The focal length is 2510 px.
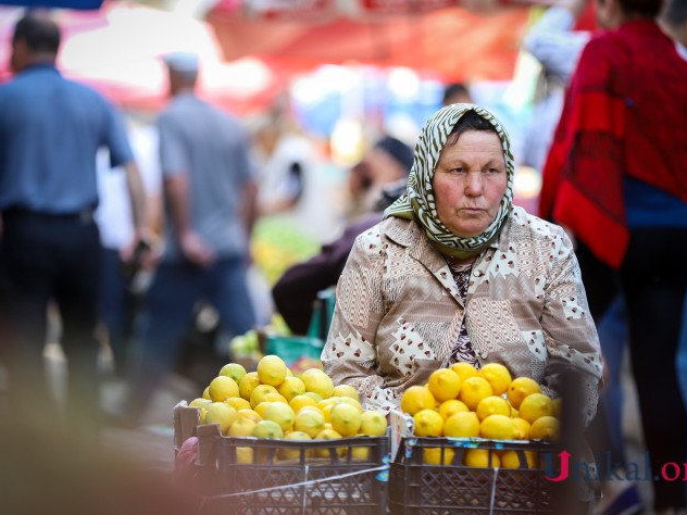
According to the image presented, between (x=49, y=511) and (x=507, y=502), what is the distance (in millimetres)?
2541

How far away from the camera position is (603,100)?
10.4 meters

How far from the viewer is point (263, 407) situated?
6.49 meters

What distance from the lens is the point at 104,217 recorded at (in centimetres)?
2162

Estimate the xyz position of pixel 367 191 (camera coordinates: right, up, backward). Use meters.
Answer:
(0.14, 0.37, -14.07)

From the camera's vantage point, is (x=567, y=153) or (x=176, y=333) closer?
(x=567, y=153)

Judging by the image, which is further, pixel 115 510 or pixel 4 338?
pixel 4 338

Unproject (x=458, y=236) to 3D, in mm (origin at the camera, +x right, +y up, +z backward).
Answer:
(353, 65, -7721)

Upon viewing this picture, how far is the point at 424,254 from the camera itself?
25.7 feet

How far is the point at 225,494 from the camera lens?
5.83 metres

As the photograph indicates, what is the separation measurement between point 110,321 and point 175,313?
15.7 ft

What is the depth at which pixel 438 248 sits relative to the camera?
25.7 feet

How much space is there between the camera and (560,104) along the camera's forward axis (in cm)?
1545

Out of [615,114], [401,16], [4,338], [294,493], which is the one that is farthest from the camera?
[401,16]

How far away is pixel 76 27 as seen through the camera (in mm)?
31502

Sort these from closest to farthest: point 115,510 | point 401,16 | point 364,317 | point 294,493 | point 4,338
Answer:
point 115,510 < point 294,493 < point 364,317 < point 4,338 < point 401,16

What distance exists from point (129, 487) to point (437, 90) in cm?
3767

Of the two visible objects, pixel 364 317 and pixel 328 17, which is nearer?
pixel 364 317

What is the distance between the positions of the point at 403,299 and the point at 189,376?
45.5ft

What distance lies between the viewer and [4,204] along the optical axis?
1432 cm

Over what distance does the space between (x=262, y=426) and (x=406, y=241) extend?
190cm

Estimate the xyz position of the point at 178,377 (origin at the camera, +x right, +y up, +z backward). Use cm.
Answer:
(-145, -106, -2209)

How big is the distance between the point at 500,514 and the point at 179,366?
624 inches
